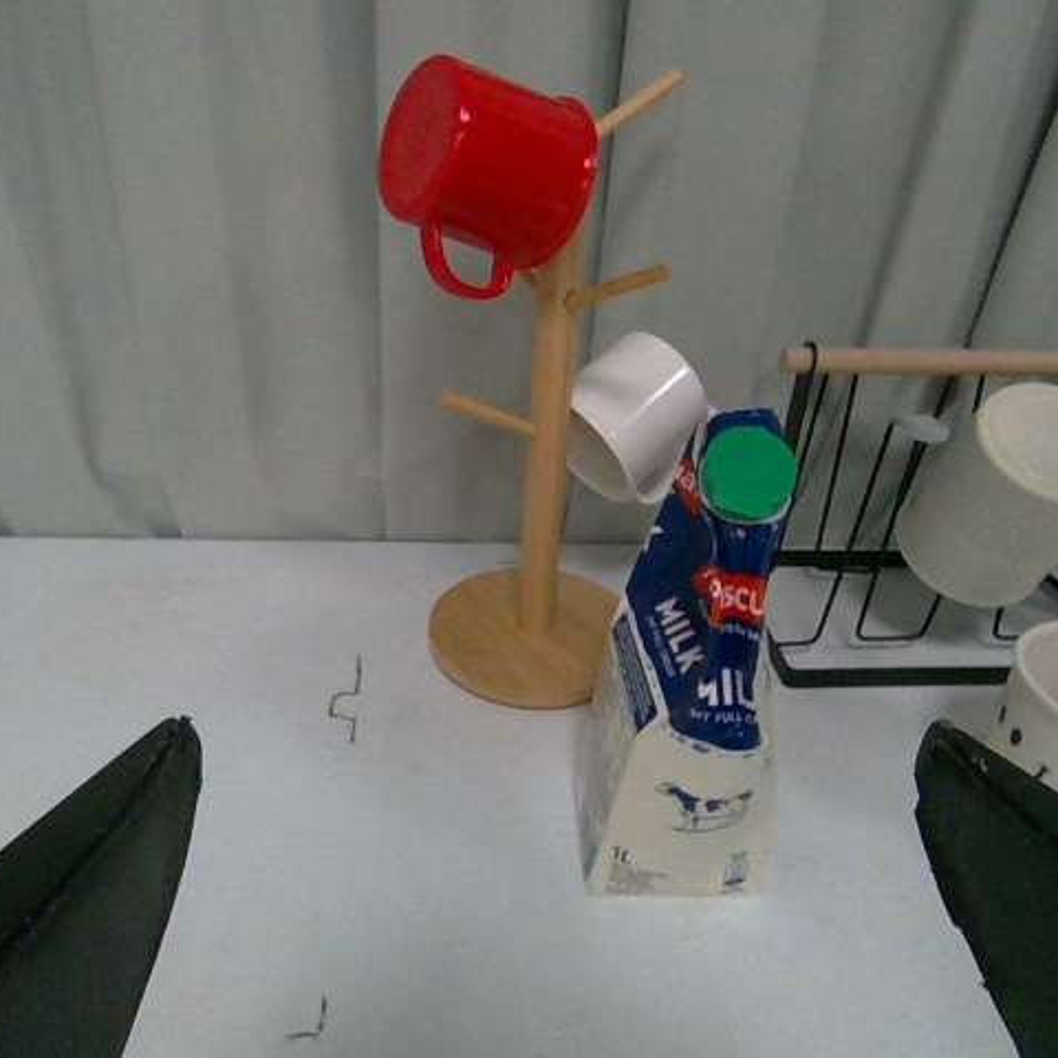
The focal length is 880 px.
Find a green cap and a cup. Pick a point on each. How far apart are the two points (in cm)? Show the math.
Green cap: at (748, 463), depth ≈ 29.0 cm
Cup: at (488, 159), depth ≈ 34.2 cm
Gap in the image plane ≈ 14.9 cm
Depth gap = 34.2 − 29.0 = 5.2 cm
Distance = √(gap in the image plane² + depth gap²) = √(14.9² + 5.2²) = 15.8 cm
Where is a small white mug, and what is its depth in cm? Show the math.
Location: (640, 397)
Edge pixels: (592, 490), (668, 343)
Size in pixels = √((668 − 592)² + (490 − 343)²) = 165 px
Actual size ≈ 9.2 cm
Depth = focal length × actual size ÷ size in pixels = 880 × 9.2 ÷ 165 = 49.1 cm
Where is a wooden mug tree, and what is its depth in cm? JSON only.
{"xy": [516, 633], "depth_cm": 51.7}
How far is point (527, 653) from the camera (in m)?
0.502
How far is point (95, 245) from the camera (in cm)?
49.4
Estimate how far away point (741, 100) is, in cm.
43.9
